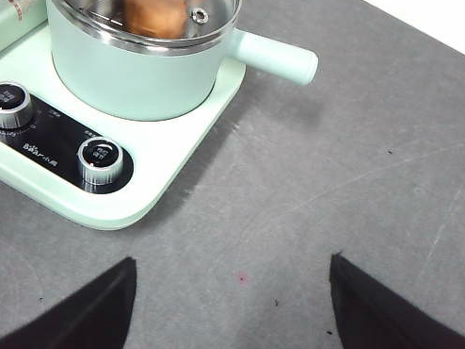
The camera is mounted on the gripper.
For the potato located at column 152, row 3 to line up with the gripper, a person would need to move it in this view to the right.
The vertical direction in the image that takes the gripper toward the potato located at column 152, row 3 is up.
